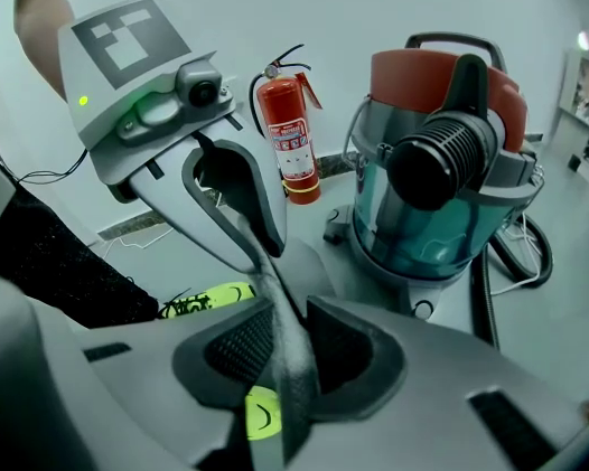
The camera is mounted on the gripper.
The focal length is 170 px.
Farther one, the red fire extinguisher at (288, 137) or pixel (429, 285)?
The red fire extinguisher at (288, 137)
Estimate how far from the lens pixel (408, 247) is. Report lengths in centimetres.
25.4 centimetres
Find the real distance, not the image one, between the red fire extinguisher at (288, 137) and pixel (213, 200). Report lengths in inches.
17.9 inches
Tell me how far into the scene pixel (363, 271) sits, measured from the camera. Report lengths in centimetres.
40.3 centimetres
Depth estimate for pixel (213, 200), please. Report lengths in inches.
27.0 inches
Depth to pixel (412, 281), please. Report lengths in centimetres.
28.6 centimetres
